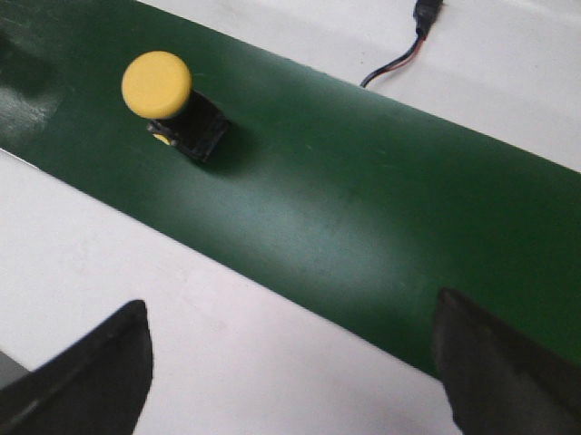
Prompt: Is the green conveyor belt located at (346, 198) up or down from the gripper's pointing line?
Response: down

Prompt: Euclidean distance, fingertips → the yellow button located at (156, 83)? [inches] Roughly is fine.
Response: 7 in

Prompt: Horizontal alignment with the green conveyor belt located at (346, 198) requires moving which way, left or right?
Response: right

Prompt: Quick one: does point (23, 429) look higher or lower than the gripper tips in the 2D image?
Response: lower

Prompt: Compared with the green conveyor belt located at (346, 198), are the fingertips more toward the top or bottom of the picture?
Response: bottom

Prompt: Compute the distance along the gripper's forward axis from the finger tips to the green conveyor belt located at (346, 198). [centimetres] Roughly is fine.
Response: 17 cm

